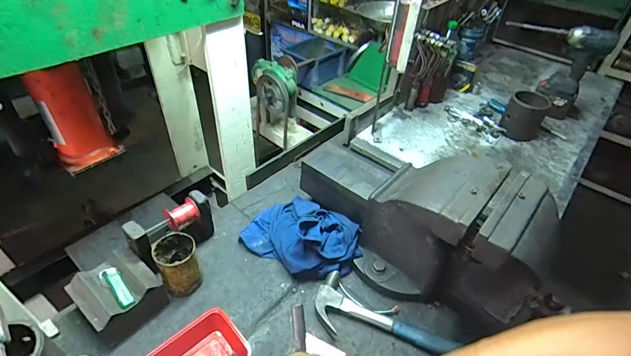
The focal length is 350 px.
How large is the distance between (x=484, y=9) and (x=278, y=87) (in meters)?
0.779

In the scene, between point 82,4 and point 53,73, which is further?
point 53,73

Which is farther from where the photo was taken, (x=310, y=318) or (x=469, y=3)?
(x=469, y=3)

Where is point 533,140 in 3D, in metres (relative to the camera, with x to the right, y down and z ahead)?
(0.712, -0.123, 1.144)

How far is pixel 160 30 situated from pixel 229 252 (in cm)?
48.1

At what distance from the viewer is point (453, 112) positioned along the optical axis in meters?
1.245

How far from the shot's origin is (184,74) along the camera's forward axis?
3.547 feet

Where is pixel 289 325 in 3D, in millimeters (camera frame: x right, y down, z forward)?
(-51, 288, 688)

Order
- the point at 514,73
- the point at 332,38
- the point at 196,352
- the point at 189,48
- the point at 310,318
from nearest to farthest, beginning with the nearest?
the point at 196,352, the point at 310,318, the point at 189,48, the point at 514,73, the point at 332,38

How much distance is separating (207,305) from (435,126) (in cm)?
88.5

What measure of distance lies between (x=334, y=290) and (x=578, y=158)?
0.922m

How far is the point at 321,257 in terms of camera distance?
741 millimetres

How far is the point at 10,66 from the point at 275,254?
564mm

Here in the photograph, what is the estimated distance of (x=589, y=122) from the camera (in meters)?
1.253

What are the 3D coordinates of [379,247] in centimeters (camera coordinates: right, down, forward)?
(13.9, 14.9, 75.4)

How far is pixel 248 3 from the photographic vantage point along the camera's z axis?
2.014 m

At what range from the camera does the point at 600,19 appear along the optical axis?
69.24 inches

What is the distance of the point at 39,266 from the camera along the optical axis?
990 millimetres

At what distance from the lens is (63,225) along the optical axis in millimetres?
1642

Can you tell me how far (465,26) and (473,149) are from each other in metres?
0.469

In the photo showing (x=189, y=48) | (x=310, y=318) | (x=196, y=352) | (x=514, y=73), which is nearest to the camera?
(x=196, y=352)

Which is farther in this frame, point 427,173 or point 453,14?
point 453,14

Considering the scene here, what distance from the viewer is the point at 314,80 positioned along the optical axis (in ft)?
4.792
